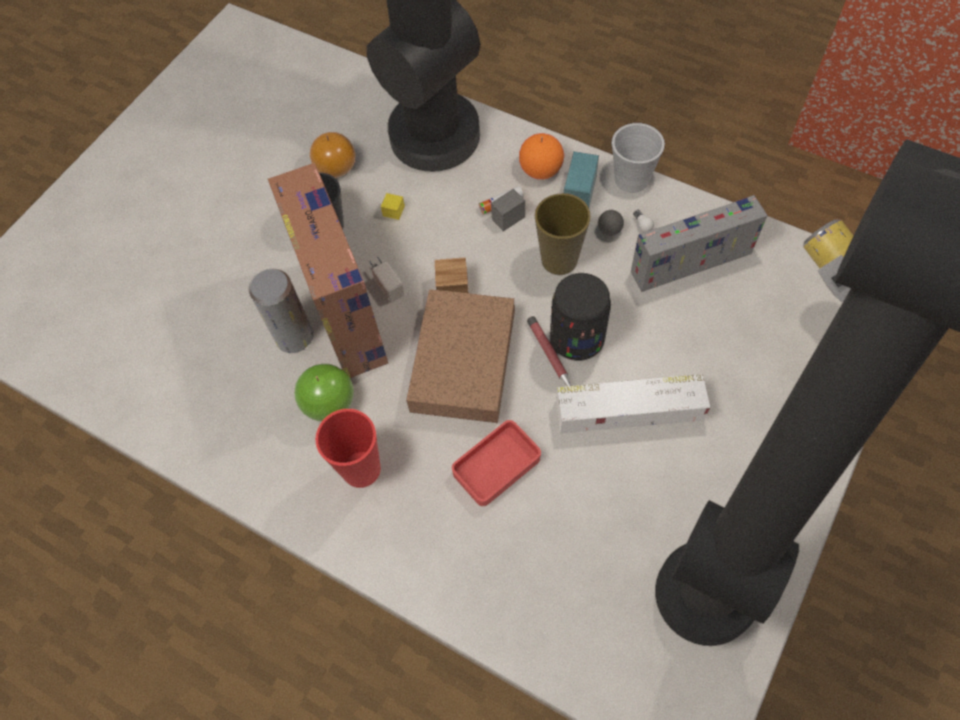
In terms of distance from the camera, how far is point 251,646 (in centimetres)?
184.9

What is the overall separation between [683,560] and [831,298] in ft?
1.701

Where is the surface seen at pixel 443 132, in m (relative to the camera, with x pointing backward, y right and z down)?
(-1.253, -0.053, -0.333)

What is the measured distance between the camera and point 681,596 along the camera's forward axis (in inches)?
37.36

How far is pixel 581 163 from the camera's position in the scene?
1.217 meters

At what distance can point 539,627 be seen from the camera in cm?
97.4

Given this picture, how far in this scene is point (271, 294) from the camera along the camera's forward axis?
3.406 feet

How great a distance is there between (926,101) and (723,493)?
1.534 metres

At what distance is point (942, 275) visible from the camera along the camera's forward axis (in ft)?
1.656

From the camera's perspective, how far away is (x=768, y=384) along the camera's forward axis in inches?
43.33

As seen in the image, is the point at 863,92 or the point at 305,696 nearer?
the point at 305,696

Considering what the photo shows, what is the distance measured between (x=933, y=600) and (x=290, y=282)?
1559 millimetres

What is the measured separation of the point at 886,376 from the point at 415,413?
63.5 cm

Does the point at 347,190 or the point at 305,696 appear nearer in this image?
the point at 347,190

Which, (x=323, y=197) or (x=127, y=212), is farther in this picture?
(x=127, y=212)

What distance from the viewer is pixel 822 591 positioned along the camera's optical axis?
184.9cm

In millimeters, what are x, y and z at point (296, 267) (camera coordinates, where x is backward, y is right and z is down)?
(-1217, -261, -132)
